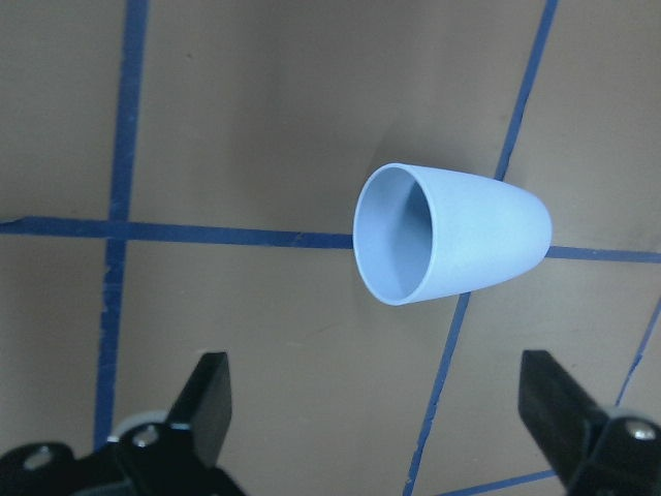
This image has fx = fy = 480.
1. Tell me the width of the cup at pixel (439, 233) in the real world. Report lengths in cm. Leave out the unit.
7
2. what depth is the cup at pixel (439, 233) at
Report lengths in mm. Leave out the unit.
230
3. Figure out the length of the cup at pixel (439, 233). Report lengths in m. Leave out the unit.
0.12
